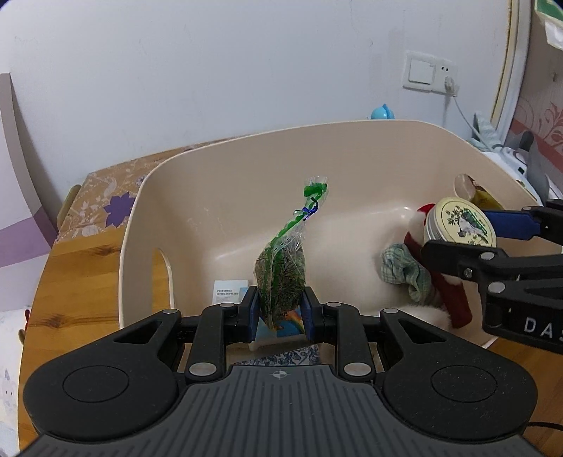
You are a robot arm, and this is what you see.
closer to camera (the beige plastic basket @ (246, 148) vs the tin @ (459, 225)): the tin
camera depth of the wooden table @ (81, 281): 0.246 metres
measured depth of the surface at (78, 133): 0.363 metres
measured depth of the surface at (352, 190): 0.272 metres
